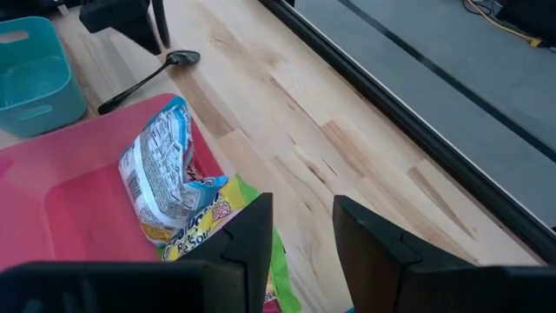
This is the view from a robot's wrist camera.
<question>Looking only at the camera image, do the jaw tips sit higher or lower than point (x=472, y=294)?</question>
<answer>higher</answer>
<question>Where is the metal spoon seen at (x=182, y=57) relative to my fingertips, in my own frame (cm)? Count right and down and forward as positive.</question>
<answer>[-15.5, -4.8, +35.8]</answer>
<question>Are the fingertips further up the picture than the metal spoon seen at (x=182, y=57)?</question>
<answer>no</answer>
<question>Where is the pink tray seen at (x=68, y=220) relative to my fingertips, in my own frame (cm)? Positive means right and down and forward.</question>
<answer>[-23.3, +11.1, +15.9]</answer>
